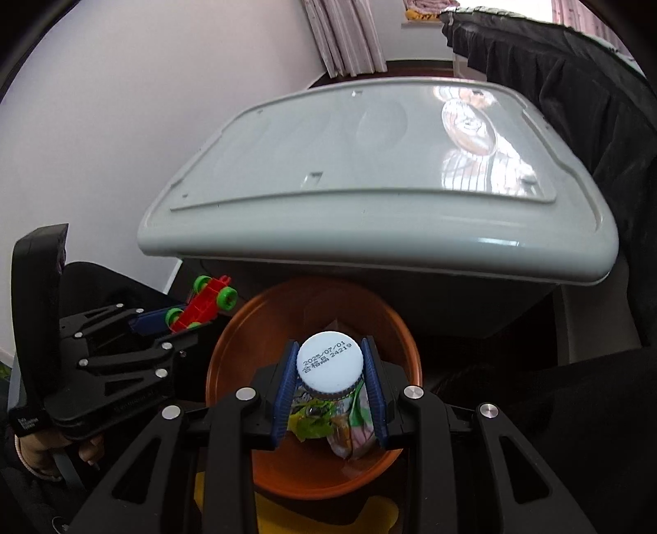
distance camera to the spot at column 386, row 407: 3 in
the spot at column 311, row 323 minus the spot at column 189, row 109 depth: -9 in
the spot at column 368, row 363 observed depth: 4 in
